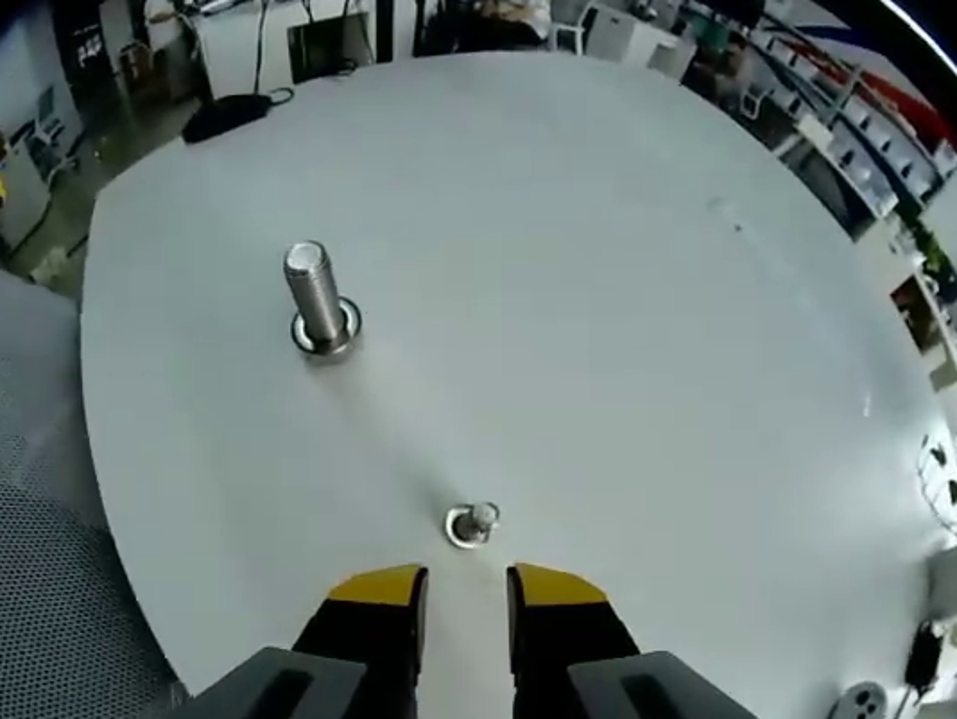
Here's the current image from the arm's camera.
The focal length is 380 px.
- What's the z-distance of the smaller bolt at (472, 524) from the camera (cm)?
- It's roughly 16.7 centimeters from the lens.
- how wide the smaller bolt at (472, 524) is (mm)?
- That'd be about 24 millimeters.
